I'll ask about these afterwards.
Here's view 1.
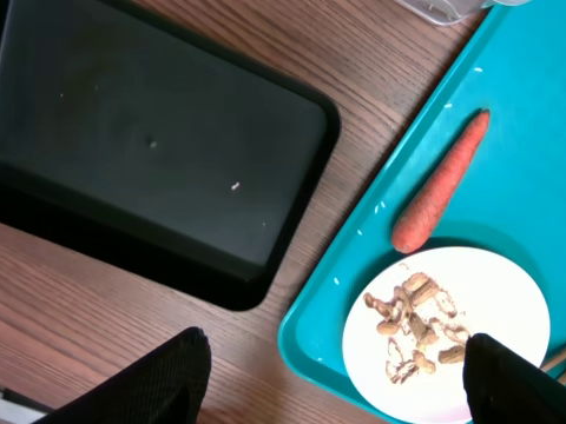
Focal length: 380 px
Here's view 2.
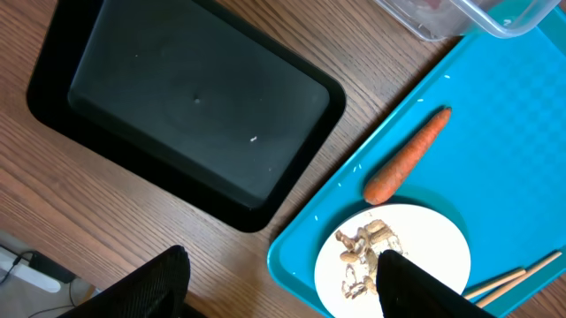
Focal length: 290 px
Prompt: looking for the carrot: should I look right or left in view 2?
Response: right

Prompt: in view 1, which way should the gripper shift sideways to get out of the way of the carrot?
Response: left

